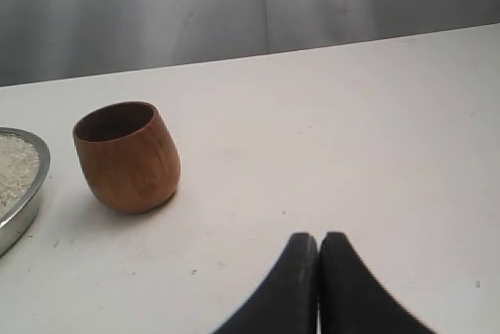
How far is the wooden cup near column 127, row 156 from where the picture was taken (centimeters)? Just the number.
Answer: 38.9
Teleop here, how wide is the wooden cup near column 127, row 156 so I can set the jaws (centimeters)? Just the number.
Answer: 7.4
